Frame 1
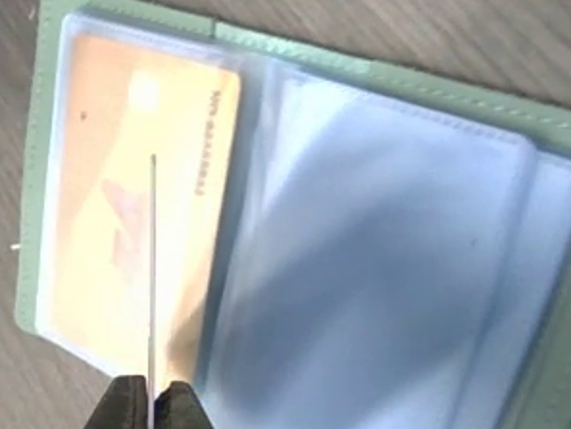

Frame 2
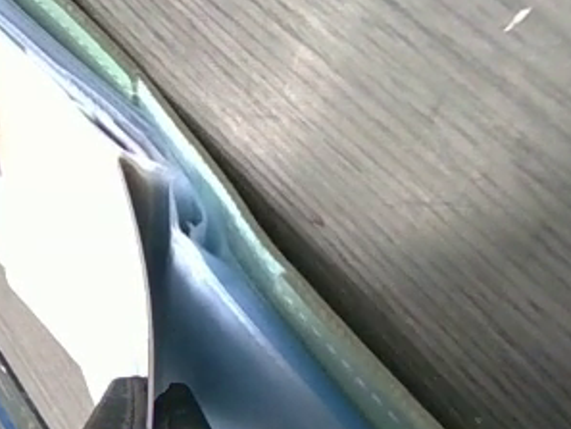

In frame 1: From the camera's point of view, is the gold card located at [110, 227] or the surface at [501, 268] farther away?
the gold card located at [110, 227]
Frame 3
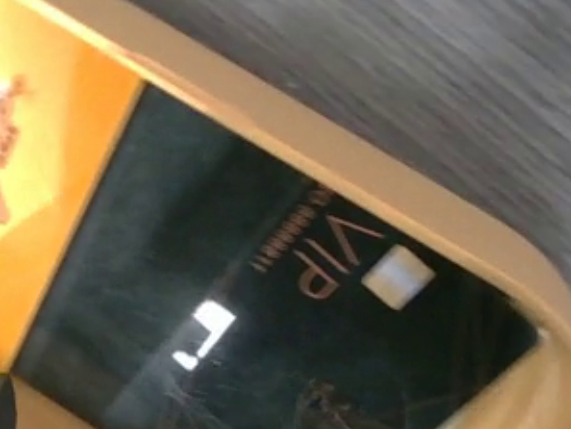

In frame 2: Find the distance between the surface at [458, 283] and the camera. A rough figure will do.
10 centimeters
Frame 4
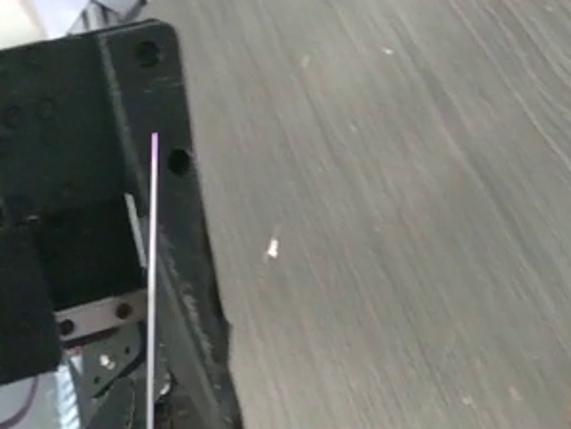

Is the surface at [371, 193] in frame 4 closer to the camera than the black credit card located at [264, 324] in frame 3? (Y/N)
N
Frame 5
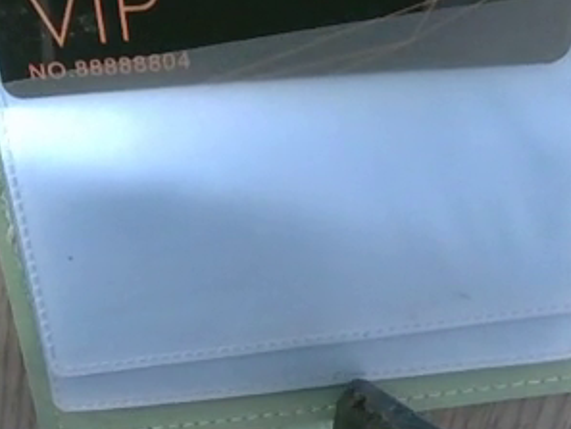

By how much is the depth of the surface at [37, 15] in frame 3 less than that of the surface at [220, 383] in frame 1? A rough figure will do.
3 centimeters
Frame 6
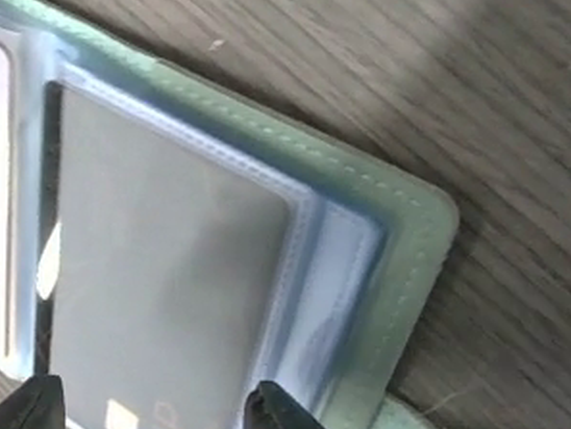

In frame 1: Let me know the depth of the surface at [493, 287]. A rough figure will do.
16 centimeters
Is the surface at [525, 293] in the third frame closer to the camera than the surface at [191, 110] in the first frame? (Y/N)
Y
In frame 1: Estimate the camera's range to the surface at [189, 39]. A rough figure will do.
20 centimeters
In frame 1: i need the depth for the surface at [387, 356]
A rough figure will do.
17 centimeters
